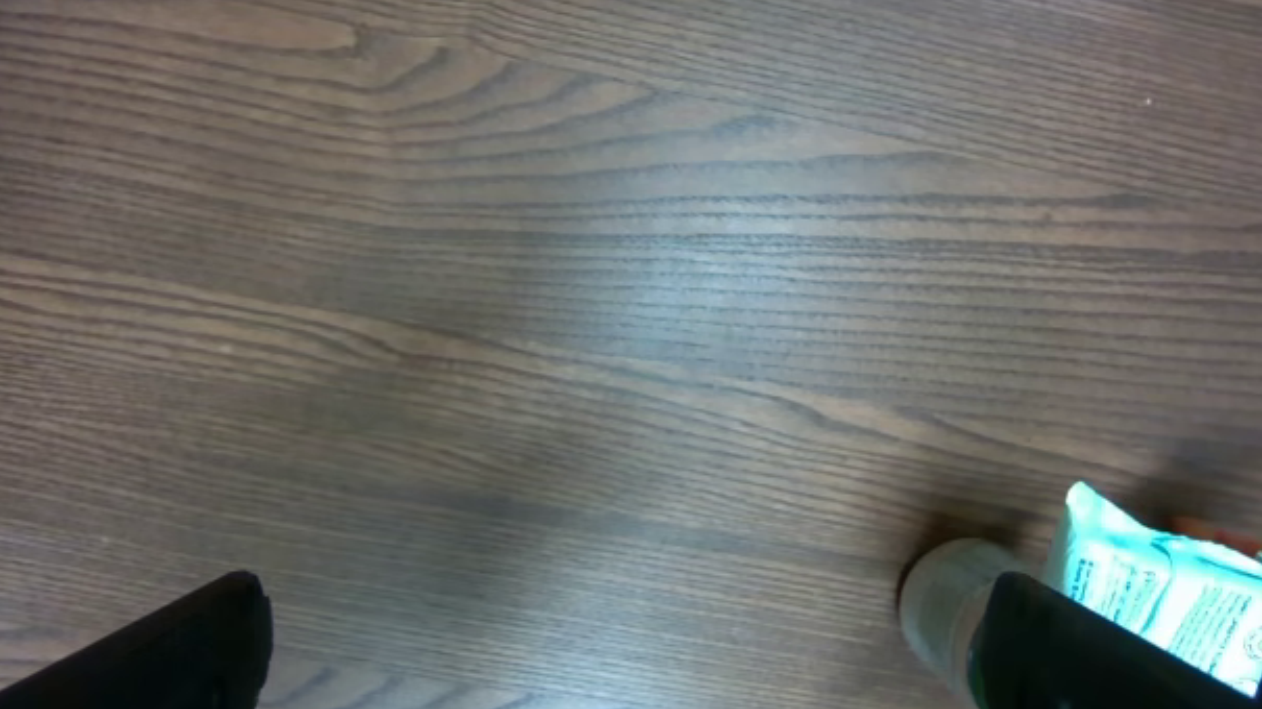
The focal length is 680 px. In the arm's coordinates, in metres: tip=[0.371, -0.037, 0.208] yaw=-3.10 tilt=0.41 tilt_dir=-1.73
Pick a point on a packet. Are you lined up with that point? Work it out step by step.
Packet: at (1167, 584)
Going straight down, the gripper lands at: (574, 417)
Offset right in the image ≈ 0.190 m
Offset up in the image ≈ -0.042 m
Image right, in the arm's axes = (cos(yaw), sin(yaw)) = (cos(-3.10), sin(-3.10)) = (-0.999, -0.042)
Image up, in the arm's axes = (-sin(yaw), cos(yaw)) = (0.042, -0.999)
Move = offset right * image right + offset up * image up = 0.190 * (-0.999, -0.042) + (-0.042) * (0.042, -0.999) = (-0.192, 0.034) m
New position = tip + move = (0.371, -0.037) + (-0.192, 0.034) = (0.179, -0.003) m
Distance to move = sqrt((-0.192)^2 + 0.034^2) = 0.195 m
Lined up (within 0.02 m)? 0.195 >= 0.02, so no
